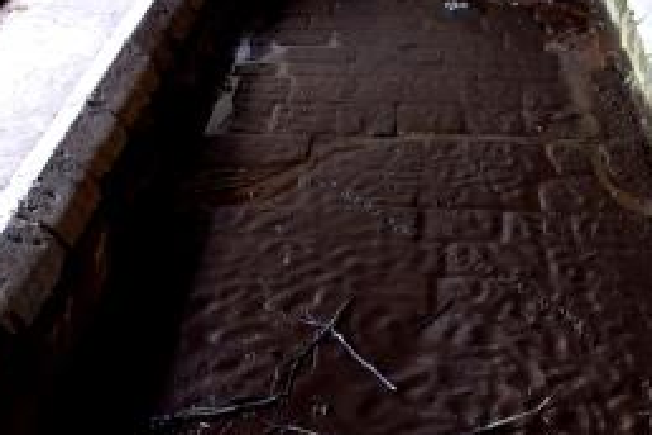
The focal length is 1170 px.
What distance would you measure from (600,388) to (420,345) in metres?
0.76

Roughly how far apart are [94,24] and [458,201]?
2.50 m

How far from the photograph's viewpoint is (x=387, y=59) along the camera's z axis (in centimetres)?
791

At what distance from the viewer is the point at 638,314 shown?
5022 mm

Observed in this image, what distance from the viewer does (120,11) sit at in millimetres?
7174

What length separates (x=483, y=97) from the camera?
7258 millimetres

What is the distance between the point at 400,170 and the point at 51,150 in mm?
1969

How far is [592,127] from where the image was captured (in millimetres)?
6864

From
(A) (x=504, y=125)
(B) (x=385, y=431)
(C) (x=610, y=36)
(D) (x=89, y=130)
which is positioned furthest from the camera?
(C) (x=610, y=36)

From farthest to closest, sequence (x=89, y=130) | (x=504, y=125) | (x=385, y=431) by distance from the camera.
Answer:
(x=504, y=125) > (x=89, y=130) > (x=385, y=431)

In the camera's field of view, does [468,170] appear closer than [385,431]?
No

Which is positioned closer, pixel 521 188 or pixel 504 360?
pixel 504 360

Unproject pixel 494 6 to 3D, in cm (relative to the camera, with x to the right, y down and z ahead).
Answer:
(131, -165, 901)

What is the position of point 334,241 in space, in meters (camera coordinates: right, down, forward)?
(0.05, 0.11, 5.58)

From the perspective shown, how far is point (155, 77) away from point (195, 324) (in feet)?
6.46

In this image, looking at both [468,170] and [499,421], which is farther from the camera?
[468,170]

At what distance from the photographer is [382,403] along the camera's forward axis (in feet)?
14.8

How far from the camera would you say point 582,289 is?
5194mm

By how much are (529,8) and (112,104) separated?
4284mm

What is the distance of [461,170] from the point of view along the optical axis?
6.29 metres

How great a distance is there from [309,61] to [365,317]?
325 centimetres

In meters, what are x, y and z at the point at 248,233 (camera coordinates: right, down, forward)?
(-0.37, 0.08, 5.68)

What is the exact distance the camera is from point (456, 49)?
26.6 ft
